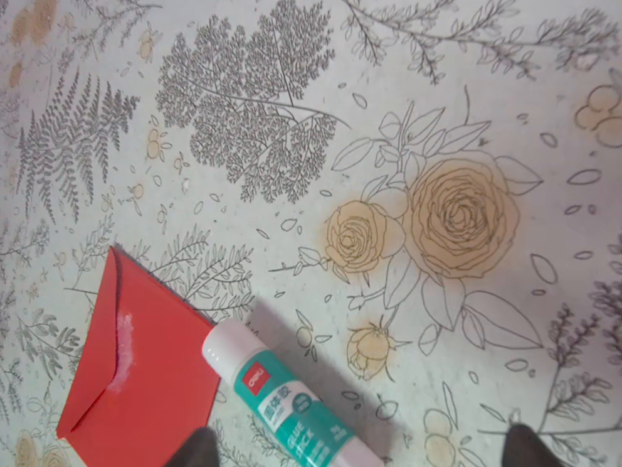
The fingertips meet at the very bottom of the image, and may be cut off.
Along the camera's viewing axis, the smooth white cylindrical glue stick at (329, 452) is 142 millimeters out.
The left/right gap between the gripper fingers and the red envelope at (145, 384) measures 110 millimeters left.
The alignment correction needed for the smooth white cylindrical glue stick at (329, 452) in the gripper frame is 10 millimeters left and 42 millimeters down.
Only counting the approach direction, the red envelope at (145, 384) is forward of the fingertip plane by 93 millimeters.
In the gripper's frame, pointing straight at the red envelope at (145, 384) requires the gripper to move down.
